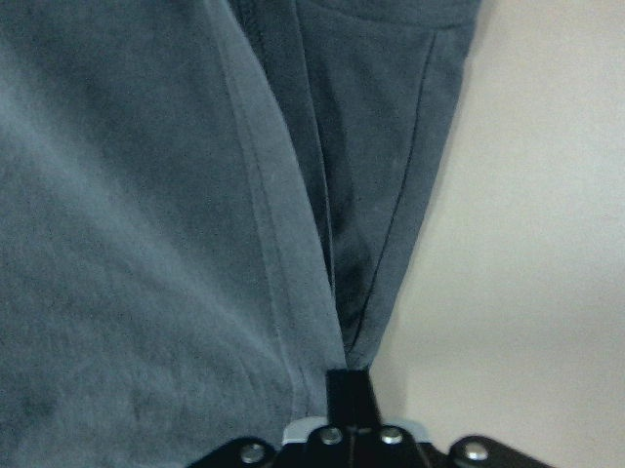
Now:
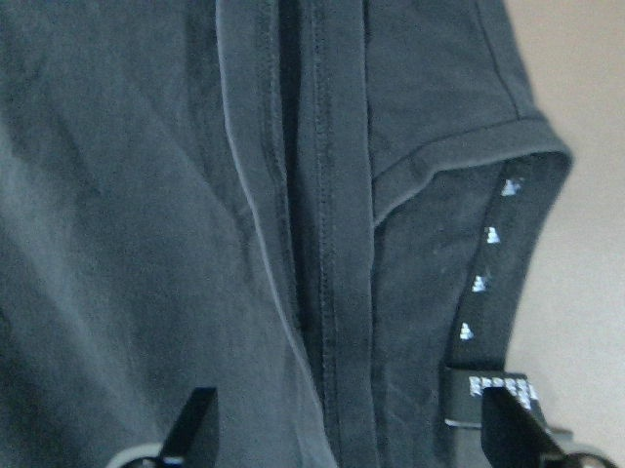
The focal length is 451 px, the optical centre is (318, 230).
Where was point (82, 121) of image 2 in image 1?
out of view
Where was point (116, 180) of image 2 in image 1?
out of view
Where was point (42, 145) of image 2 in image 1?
out of view
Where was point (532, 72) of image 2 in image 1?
out of view
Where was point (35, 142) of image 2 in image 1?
out of view
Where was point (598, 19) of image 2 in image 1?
out of view
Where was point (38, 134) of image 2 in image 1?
out of view
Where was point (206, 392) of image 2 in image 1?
on the gripper
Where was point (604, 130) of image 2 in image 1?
out of view
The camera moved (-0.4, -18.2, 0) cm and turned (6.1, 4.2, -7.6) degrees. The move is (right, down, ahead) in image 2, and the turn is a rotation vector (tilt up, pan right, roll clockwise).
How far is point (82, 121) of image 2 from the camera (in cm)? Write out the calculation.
In image 1: out of view, so can't triangulate
Depth: about 21.4 cm
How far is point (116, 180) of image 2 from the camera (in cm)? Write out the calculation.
In image 1: out of view, so can't triangulate
Depth: about 21.5 cm
